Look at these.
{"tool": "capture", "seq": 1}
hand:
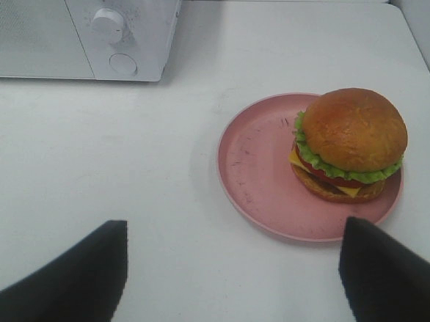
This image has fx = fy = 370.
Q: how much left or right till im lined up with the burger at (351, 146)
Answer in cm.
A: right 11.8cm
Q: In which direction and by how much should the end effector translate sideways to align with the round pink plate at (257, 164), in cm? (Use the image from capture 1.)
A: right 3.5cm
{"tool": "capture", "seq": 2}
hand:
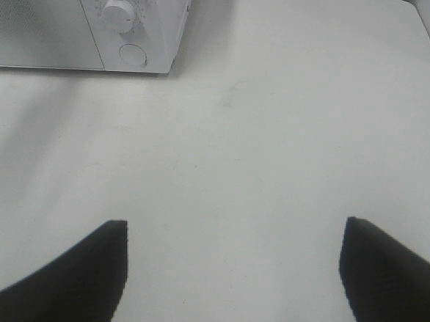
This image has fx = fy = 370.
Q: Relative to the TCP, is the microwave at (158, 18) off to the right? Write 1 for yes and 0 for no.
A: 0
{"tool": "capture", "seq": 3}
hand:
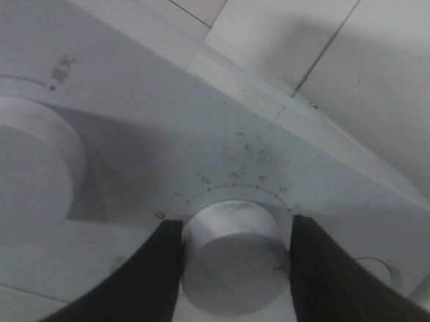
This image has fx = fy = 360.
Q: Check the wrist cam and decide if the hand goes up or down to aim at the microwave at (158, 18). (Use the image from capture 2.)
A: up
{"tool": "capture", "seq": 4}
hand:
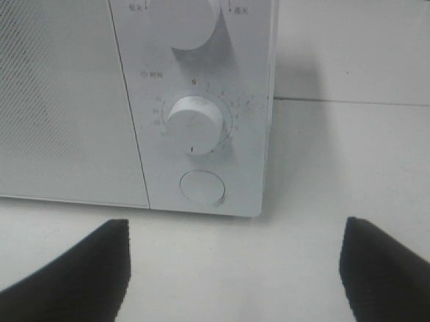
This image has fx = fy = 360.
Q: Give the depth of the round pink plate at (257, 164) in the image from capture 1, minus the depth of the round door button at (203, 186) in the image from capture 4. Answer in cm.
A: 16.0cm
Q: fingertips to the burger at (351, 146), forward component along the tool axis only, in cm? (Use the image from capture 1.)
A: 23.0cm
